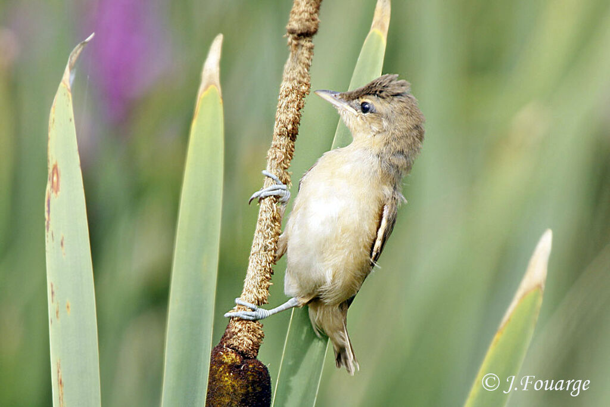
For the bird at (347, 208), the width is 4.7 centimetres.
Relative to the camera, the bird at (347, 208) sits at a depth of 27.9 centimetres.
